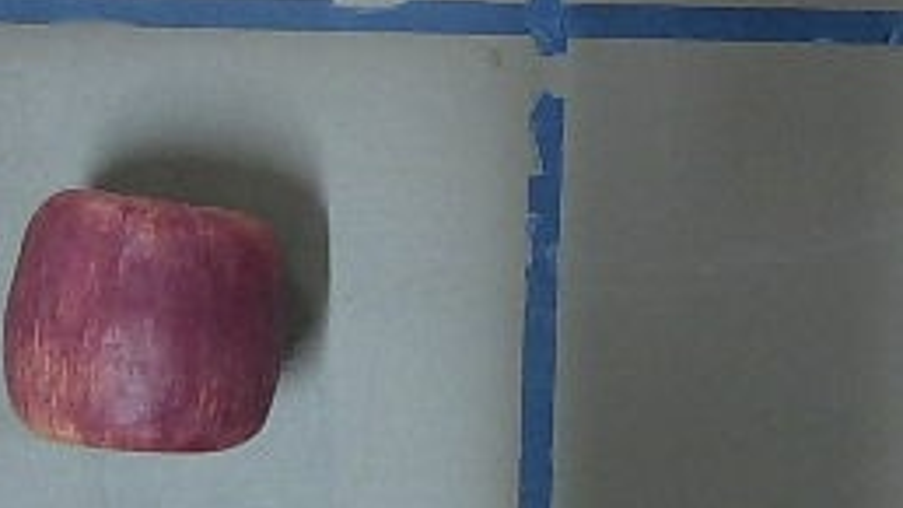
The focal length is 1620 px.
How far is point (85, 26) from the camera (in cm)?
47.5
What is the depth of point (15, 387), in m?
0.434
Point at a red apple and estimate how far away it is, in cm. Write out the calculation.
Location: (141, 303)
Edge pixels: (10, 306), (280, 344)
Apparent size = √((280 - 10)² + (344 - 306)²) = 273 px
Real size ≈ 7.3 cm
Distance = focal length · real size / apparent size = 1620 · 7.3 / 273 = 43.3 cm
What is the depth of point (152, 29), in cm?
47.5
